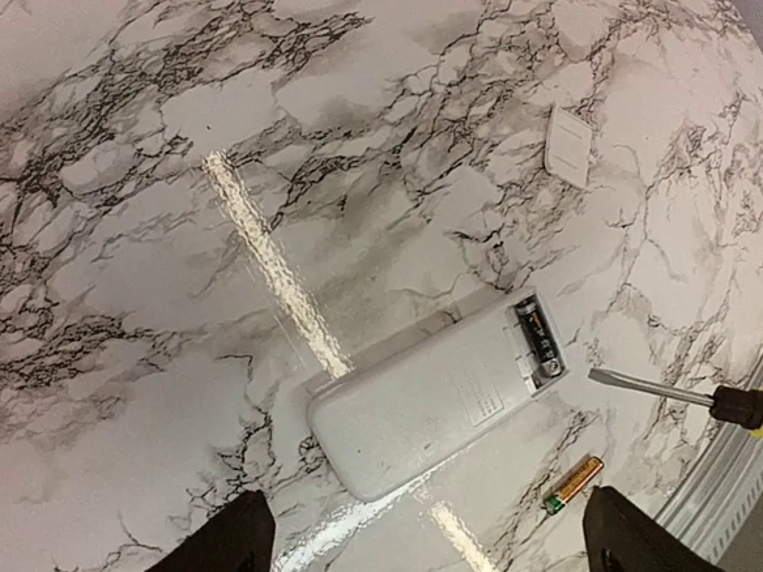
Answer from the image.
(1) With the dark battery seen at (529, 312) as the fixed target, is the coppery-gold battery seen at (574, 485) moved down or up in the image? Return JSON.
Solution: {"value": "up"}
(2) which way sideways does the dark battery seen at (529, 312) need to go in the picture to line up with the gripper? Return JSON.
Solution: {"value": "left"}
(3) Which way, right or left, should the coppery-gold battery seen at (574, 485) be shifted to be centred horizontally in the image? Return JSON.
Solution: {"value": "left"}
